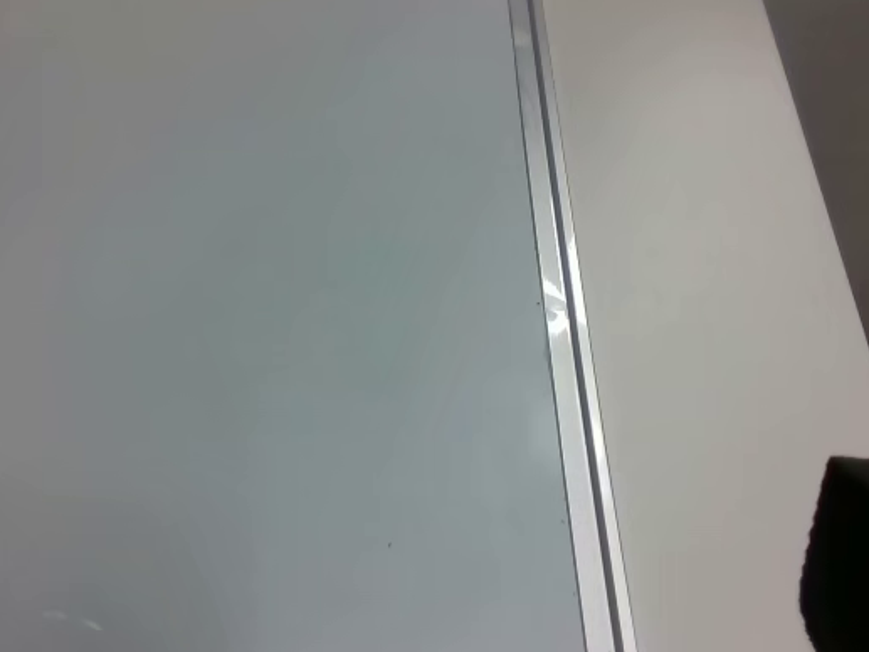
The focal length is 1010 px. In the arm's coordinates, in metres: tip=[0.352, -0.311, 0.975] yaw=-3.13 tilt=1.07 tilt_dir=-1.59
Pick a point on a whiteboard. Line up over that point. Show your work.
Whiteboard: at (199, 242)
Where the gripper would land: below the picture
Gap right in the picture ≈ -0.063 m
Gap up in the picture ≈ 0.251 m
Picture right, in the arm's axes = (cos(yaw), sin(yaw)) = (cos(-3.13), sin(-3.13)) = (-1.000, -0.012)
Picture up, in the arm's axes = (-sin(yaw), cos(yaw)) = (0.012, -1.000)
Move = gap right × picture right + gap up × picture up = -0.063 × (-1.000, -0.012) + 0.251 × (0.012, -1.000) = (0.066, -0.250) m
New position = tip + move = (0.352, -0.311) + (0.066, -0.250) = (0.418, -0.561) m
Distance to move = √(0.066² + (-0.250)²) = 0.259 m
Lined up before moving (within 0.02 m)? 0.259 ≥ 0.02, so no
